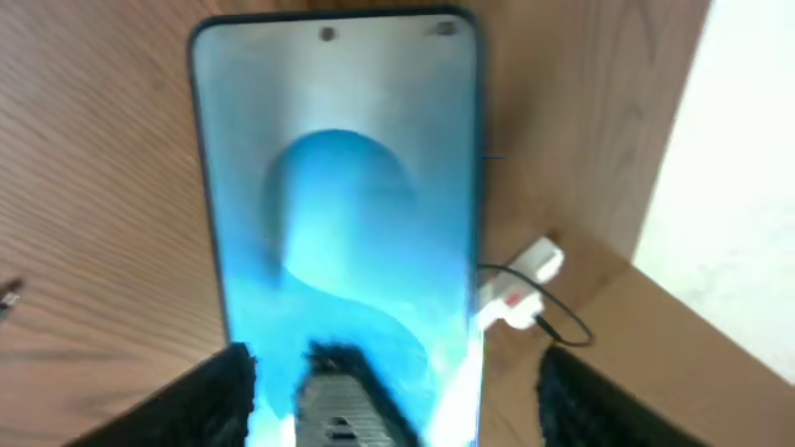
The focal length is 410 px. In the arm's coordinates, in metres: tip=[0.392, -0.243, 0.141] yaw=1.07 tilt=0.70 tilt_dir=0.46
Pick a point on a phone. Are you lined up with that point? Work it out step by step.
Phone: pixel (338, 92)
Spot straight below the gripper: (336, 278)
Error right in the picture ≈ 0.017 m
Error up in the picture ≈ 0.041 m
Picture right, in the arm's axes = (cos(yaw), sin(yaw)) = (cos(1.07), sin(1.07)) = (0.480, 0.877)
Picture up, in the arm's axes = (-sin(yaw), cos(yaw)) = (-0.877, 0.480)
Move = error right × picture right + error up × picture up = 0.017 × (0.480, 0.877) + 0.041 × (-0.877, 0.480) = (-0.028, 0.035) m
Goal = tip + move = (0.392, -0.243) + (-0.028, 0.035) = (0.364, -0.208) m
Length of the move = √((-0.028)² + 0.035²) = 0.045 m
Lined up (within 0.02 m)? 0.045 ≥ 0.02, so no
